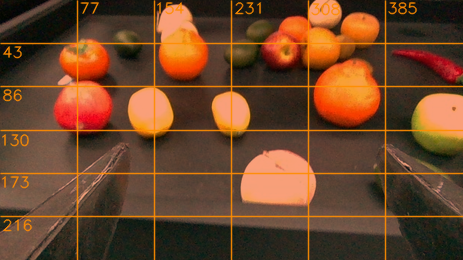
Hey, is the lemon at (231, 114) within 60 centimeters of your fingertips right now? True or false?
true
